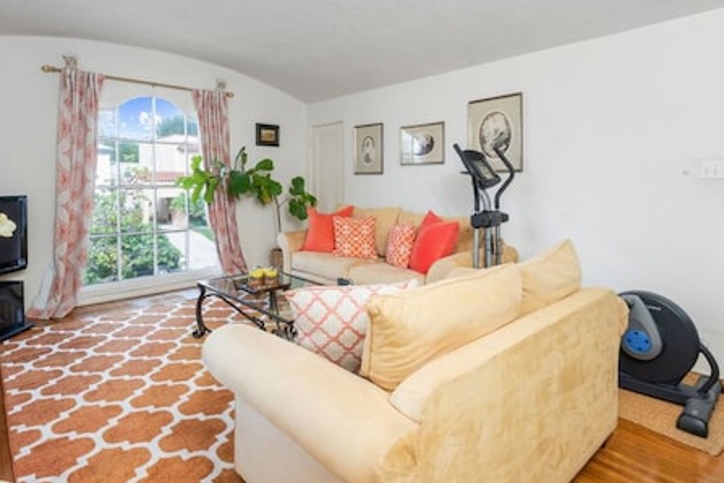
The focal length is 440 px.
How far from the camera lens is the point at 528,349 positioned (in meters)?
1.38

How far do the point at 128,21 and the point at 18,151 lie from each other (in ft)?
5.07

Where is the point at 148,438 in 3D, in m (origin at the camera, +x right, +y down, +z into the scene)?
(-1.02, 0.94, 2.19)

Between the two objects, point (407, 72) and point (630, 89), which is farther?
point (407, 72)

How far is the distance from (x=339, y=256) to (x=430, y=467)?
10.8ft

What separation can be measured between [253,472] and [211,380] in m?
1.24

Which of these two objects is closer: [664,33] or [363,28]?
[664,33]

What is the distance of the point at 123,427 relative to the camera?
229 cm

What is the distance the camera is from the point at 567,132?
324 cm

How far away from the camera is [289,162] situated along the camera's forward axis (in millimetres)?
5728

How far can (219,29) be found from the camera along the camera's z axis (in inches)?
142

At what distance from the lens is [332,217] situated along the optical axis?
15.4ft

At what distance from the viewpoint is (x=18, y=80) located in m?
3.87

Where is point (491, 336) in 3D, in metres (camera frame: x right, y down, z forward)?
(0.41, 0.30, 1.40)

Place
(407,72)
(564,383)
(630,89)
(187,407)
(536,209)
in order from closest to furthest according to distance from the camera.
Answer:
(564,383) → (187,407) → (630,89) → (536,209) → (407,72)

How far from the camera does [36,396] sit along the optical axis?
8.58 feet

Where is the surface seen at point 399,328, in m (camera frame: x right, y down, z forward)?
(0.10, 0.24, 1.22)

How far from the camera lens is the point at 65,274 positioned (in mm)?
4086

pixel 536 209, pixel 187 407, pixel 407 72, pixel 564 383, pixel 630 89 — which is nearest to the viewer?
pixel 564 383

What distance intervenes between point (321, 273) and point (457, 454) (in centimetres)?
313

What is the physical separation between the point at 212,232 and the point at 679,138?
4393 mm

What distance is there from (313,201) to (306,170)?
634mm
